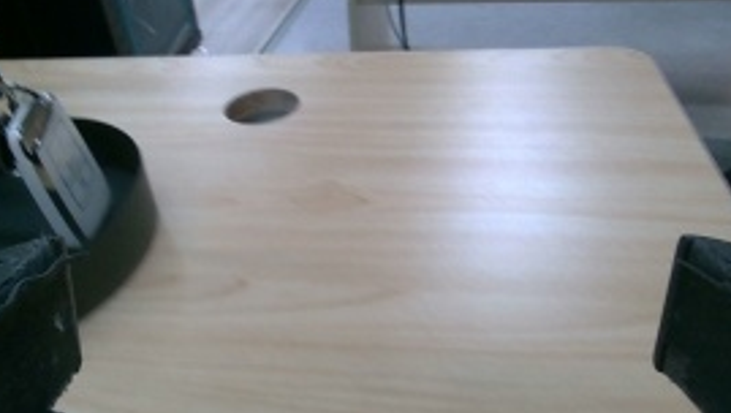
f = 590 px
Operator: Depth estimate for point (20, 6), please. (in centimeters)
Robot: 125.3
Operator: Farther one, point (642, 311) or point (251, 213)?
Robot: point (251, 213)
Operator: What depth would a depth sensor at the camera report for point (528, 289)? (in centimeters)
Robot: 24.2
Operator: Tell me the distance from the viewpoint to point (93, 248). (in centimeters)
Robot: 23.3
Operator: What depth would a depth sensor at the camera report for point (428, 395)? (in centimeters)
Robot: 20.4
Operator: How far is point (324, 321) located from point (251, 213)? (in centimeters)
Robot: 8.4
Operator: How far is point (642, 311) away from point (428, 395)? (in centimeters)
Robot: 9.0
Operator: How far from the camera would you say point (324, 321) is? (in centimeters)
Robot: 23.2
